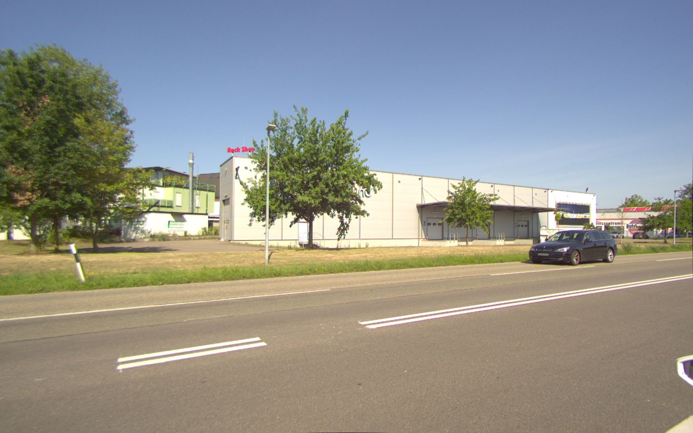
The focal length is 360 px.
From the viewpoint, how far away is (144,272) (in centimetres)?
1016

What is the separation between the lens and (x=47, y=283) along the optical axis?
8504 mm

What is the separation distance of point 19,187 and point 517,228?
6196 centimetres

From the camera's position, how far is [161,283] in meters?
9.12

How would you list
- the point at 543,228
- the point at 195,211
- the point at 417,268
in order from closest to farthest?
1. the point at 417,268
2. the point at 195,211
3. the point at 543,228

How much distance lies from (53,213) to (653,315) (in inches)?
1081

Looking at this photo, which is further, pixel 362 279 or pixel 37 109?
pixel 37 109

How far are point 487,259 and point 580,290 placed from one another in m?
8.42

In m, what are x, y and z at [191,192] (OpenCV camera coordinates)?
(-24.16, -3.97, 54.53)

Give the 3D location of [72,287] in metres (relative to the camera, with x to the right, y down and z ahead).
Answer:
(-6.67, 1.58, 8.57)

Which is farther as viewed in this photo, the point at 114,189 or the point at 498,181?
the point at 498,181

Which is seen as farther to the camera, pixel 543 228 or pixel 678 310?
pixel 543 228

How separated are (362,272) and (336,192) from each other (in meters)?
8.29

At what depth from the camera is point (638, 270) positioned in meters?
11.6

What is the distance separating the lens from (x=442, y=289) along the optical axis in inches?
311

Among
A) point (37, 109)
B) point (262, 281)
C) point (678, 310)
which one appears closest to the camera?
point (678, 310)

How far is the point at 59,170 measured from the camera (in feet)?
51.4

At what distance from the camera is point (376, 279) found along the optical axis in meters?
9.82

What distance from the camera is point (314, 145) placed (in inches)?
751

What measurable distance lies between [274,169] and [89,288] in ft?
36.4

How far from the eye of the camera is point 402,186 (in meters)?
47.4

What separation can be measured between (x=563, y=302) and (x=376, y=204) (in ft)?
127

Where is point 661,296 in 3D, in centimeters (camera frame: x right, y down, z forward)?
(650, 155, 740)
